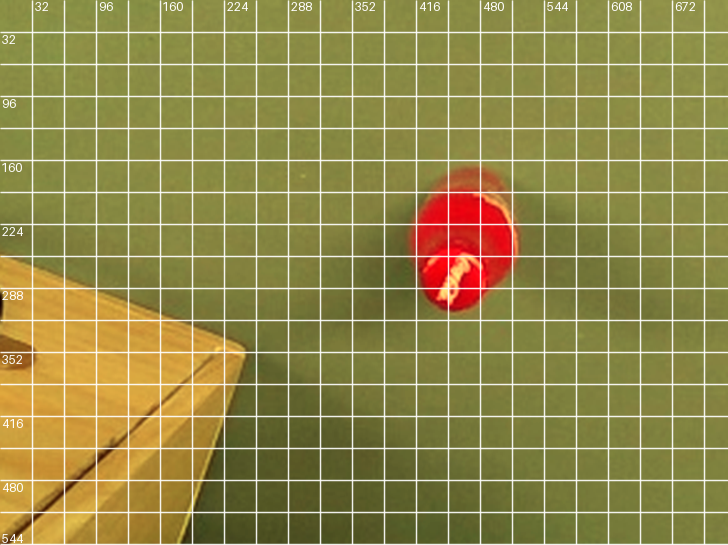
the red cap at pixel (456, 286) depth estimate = 0.390 m.
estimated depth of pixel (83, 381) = 0.480 m.
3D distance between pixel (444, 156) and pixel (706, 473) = 0.261 m.
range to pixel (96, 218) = 0.597 m.
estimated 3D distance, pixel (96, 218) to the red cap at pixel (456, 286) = 0.285 m.
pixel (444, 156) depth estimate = 0.563 m.
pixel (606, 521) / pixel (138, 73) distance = 0.392 m.
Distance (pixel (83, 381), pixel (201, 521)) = 0.189 m.
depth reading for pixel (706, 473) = 0.586 m.
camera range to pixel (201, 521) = 0.633 m.
